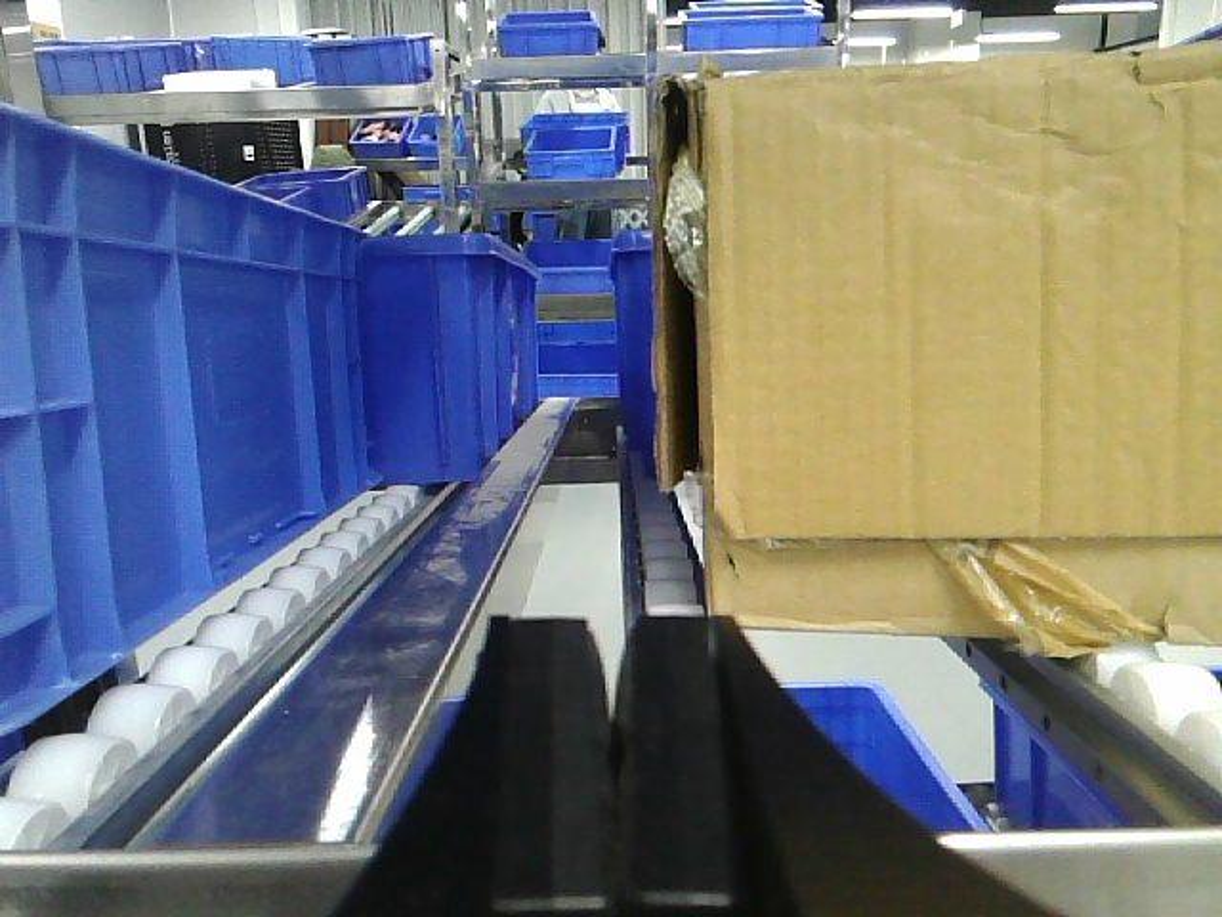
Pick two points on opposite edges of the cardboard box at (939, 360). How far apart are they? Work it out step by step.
True size ≈ 18.5 cm
Edges: (939, 65), (939, 631)
Size in pixels = 631 − 65 = 566 px
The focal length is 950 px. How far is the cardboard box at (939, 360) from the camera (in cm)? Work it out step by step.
Depth = focal length × true size / size in pixels = 950 × 18.5 / 566 = 31.1 cm
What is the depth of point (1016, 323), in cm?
29.9
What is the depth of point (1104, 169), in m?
0.288
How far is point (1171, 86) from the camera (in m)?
0.301
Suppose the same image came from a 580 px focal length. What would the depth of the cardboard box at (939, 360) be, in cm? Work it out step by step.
Depth = focal length × true size / size in pixels = 580 × 18.5 / 566 = 19.0 cm
